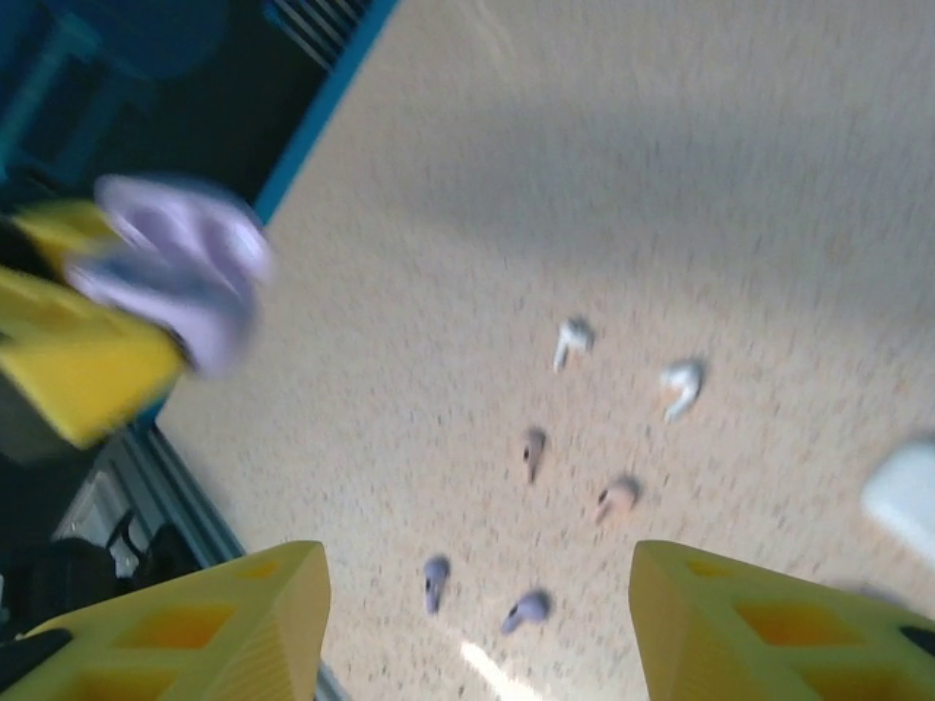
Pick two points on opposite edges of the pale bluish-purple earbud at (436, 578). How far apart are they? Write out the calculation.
Physical span: about 3.4 cm
Endpoints: (436, 557), (436, 612)
Span in the image = 612 - 557 = 55 px
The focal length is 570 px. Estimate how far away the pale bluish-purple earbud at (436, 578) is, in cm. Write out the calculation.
Depth = focal length * physical span / span in the image = 570 * 3.4 / 55 = 35.2 cm
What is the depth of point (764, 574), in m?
0.075
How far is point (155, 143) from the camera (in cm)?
63.6
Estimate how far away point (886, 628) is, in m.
0.062
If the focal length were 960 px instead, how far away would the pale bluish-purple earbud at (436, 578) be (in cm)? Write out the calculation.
Depth = focal length * physical span / span in the image = 960 * 3.4 / 55 = 59.3 cm
